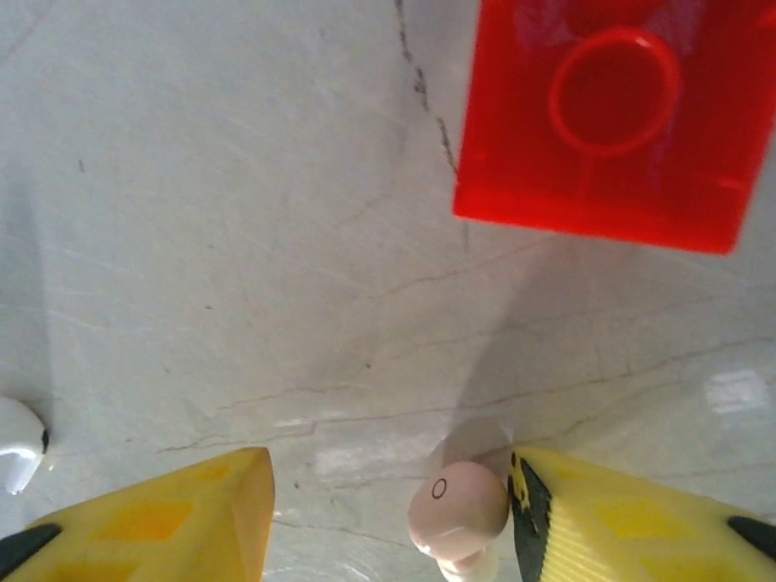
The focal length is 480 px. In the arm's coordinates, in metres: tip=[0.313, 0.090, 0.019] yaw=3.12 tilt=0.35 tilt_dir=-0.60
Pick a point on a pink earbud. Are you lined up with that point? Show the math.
Pink earbud: pixel (457, 509)
Going straight down, the gripper lands at: (402, 445)
Error right in the picture ≈ 0.013 m
Error up in the picture ≈ -0.004 m
Picture right, in the arm's axes = (cos(yaw), sin(yaw)) = (cos(3.12), sin(3.12)) = (-1.000, 0.022)
Picture up, in the arm's axes = (-sin(yaw), cos(yaw)) = (-0.022, -1.000)
Move = error right × picture right + error up × picture up = 0.013 × (-1.000, 0.022) + (-0.004) × (-0.022, -1.000) = (-0.013, 0.004) m
Goal = tip + move = (0.313, 0.090) + (-0.013, 0.004) = (0.300, 0.094) m
Length of the move = √((-0.013)² + 0.004²) = 0.014 m
Lined up (within 0.02 m)? 0.014 < 0.02, so yes
